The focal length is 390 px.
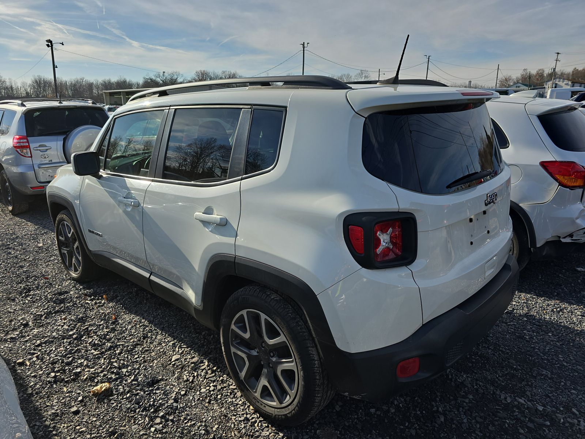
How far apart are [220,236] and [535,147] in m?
3.13

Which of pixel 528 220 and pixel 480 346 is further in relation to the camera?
pixel 528 220

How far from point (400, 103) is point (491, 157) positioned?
0.97m

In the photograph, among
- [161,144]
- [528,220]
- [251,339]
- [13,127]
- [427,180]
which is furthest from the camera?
[13,127]

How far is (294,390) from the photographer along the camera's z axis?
6.82 ft

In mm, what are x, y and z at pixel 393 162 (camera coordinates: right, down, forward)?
(473, -267, 1822)

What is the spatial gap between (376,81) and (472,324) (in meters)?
1.66

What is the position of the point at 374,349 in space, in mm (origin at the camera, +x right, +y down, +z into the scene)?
(374, 597, 1790)

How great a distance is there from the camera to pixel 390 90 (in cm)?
195

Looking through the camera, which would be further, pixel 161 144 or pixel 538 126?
pixel 538 126

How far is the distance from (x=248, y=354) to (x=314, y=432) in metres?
0.58

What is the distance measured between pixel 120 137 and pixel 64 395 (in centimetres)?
201

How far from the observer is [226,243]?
7.30 feet

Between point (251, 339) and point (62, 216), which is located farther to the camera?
point (62, 216)

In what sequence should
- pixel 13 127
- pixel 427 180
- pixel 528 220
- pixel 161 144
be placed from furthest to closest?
pixel 13 127 > pixel 528 220 > pixel 161 144 > pixel 427 180

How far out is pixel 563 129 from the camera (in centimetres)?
369

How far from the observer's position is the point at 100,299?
3852 millimetres

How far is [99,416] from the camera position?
7.89 ft

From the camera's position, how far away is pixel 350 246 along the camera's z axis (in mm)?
1746

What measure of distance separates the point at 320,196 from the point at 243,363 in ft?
4.02

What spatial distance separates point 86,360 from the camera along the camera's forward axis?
2.92 metres

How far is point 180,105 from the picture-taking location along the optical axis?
2.72 metres

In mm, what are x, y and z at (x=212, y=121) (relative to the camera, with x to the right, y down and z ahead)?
(-508, -622, 2486)
